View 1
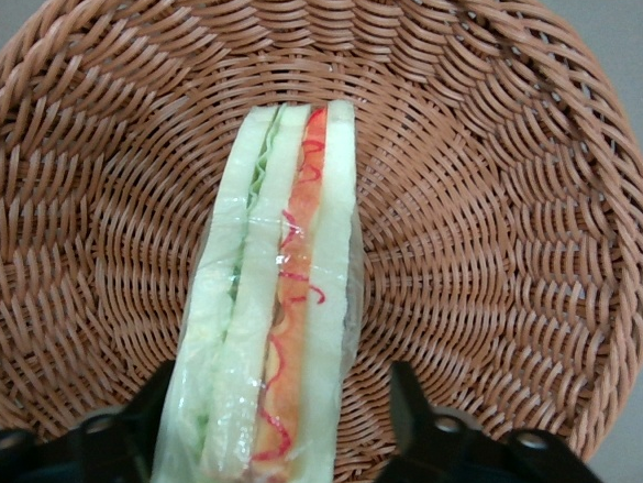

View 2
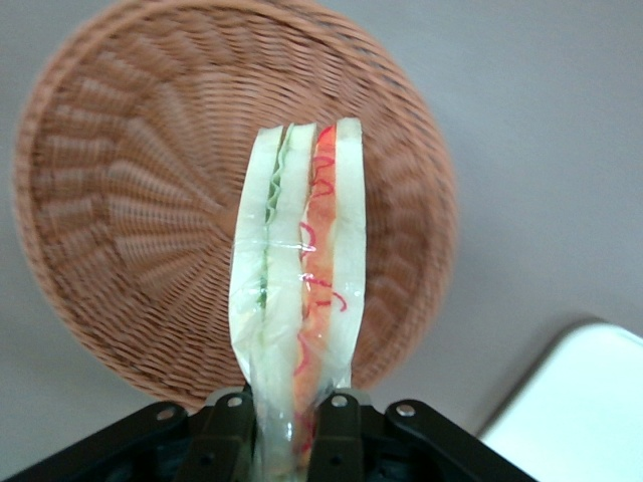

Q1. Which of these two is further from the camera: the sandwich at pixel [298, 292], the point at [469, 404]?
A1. the point at [469, 404]

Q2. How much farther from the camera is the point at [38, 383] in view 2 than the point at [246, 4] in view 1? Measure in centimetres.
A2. 20.6 centimetres

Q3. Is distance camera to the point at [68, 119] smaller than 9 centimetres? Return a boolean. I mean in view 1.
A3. false

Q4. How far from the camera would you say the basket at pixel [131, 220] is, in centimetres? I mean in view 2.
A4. 30.1 centimetres

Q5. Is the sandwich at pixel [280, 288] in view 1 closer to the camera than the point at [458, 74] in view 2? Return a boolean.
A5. true

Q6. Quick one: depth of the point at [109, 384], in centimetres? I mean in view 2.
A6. 36.7 centimetres

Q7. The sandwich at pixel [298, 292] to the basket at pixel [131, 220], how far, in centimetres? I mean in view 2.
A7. 22.6 centimetres

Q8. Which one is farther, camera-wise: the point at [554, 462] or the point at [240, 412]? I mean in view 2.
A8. the point at [554, 462]

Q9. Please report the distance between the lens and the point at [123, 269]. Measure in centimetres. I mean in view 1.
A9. 22.1 centimetres

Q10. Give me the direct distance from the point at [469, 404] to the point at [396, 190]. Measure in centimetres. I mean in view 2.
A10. 20.9 centimetres

